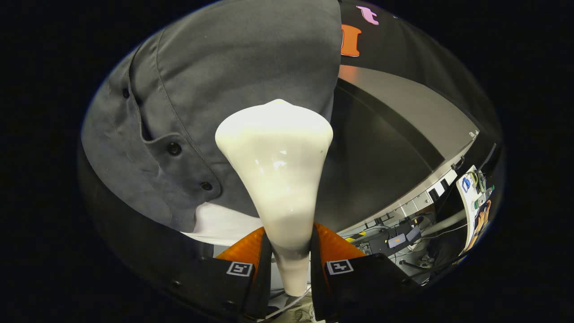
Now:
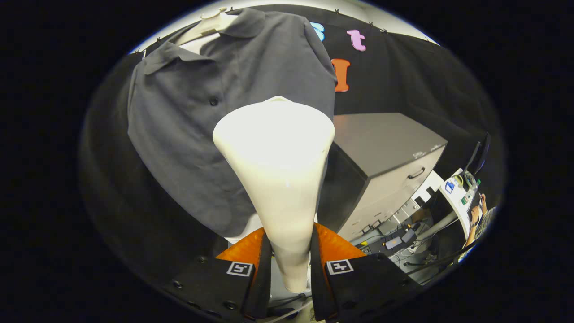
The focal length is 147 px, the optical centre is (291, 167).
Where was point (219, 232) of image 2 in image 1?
[173, 226]
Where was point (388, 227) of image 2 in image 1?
[393, 219]
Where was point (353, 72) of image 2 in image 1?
[365, 39]
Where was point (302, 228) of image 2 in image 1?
moved
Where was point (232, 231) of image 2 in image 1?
[187, 227]
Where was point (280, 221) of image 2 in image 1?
moved
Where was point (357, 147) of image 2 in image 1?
[392, 95]
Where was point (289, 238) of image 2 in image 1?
moved
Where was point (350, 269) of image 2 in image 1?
on the gripper
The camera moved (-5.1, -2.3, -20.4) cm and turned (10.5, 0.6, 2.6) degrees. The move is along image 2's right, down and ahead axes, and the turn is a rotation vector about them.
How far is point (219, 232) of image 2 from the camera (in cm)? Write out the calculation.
Match in image 1: (173, 226)
Lens distortion: too large to triangulate
Estimated depth ≈ 42.0 cm
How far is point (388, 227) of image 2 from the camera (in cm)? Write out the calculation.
Match in image 1: (393, 219)
Lens distortion: too large to triangulate
Estimated depth ≈ 95.6 cm
